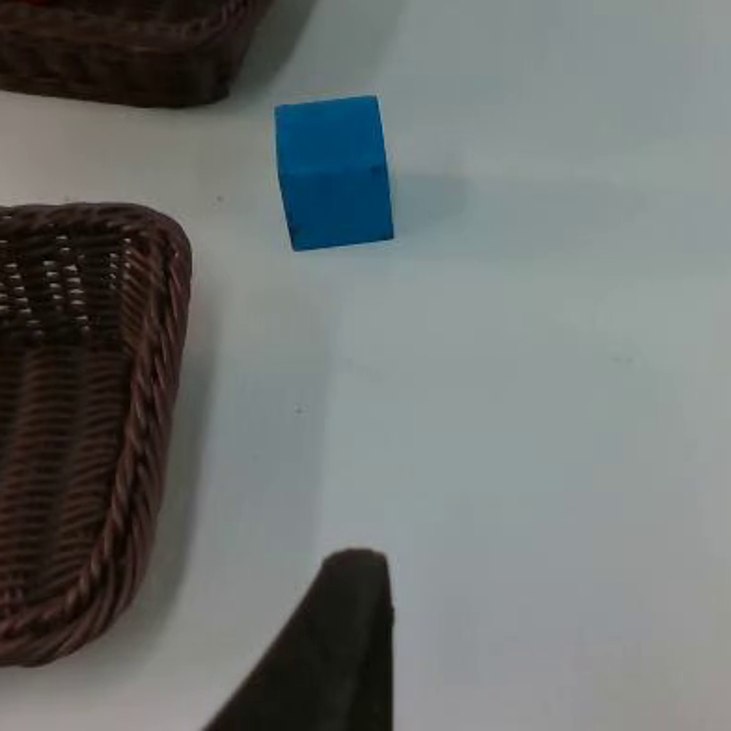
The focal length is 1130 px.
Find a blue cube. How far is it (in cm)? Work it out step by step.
Location: (334, 179)
Edges: (325, 100), (341, 245)
Size in the image = sqrt((341 - 325)^2 + (245 - 100)^2) = 146 px
Physical size ≈ 6.7 cm
Distance = focal length * physical size / size in the image = 1130 * 6.7 / 146 = 51.9 cm
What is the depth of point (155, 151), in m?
0.585
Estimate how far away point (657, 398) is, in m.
0.472
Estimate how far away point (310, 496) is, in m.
0.449
